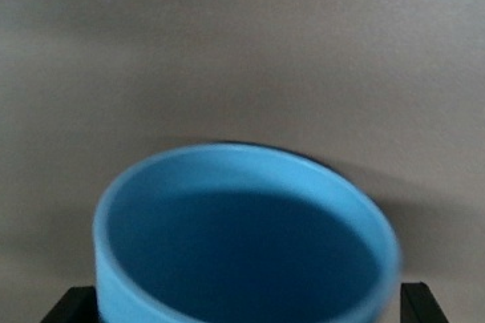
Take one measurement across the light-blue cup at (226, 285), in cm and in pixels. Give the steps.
True span ~ 7.7 cm
Opposite edges: (96, 285), (396, 285)
Span in the image = 396 - 96 = 300 px
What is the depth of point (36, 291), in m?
0.190
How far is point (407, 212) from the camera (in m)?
0.172
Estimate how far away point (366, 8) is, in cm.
15.2
